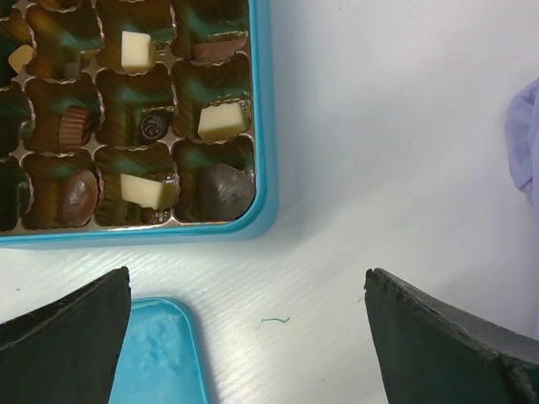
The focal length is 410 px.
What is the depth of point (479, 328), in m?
0.090
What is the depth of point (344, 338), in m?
0.235
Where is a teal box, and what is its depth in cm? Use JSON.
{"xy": [3, 164], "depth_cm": 23.6}
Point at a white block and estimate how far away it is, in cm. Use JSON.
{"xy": [223, 123], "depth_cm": 22.6}
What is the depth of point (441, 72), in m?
0.238
